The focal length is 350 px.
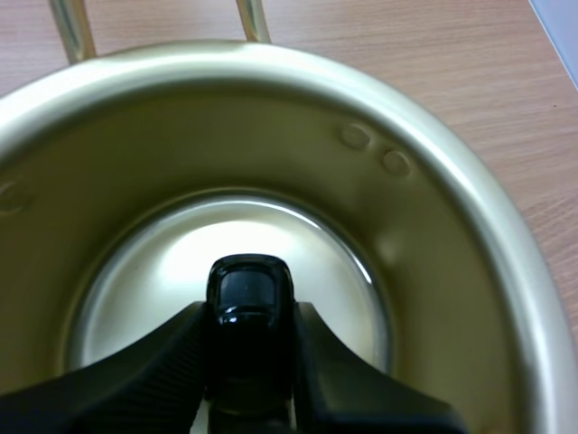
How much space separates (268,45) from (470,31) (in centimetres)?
16.4

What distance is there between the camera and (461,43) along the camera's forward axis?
0.201 metres

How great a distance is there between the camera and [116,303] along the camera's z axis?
13.6 centimetres

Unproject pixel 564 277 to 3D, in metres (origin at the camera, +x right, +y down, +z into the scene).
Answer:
(0.131, 0.027, 0.165)

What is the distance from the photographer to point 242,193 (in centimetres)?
15.2

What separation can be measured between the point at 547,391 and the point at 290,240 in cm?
9.8

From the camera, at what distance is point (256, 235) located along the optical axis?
0.495ft

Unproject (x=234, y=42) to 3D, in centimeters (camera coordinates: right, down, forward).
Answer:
(-1.7, -5.2, 10.2)

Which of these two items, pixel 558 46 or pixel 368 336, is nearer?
pixel 368 336

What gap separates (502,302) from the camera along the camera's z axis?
0.089 m

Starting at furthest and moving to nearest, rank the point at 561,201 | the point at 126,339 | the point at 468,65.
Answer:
the point at 468,65
the point at 561,201
the point at 126,339

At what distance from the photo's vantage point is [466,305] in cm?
10.0

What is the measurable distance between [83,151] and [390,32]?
175mm

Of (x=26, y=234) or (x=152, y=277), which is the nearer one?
(x=26, y=234)

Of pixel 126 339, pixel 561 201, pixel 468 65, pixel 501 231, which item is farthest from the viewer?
pixel 468 65

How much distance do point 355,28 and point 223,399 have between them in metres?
0.195

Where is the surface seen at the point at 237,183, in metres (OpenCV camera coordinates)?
(-0.022, -0.015, 0.148)

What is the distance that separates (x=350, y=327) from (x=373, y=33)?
0.526 ft

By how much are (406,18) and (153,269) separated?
0.195 metres

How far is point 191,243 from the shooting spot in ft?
0.482

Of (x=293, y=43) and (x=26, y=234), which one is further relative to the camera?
(x=293, y=43)

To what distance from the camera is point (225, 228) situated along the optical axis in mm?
150

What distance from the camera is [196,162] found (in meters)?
0.132
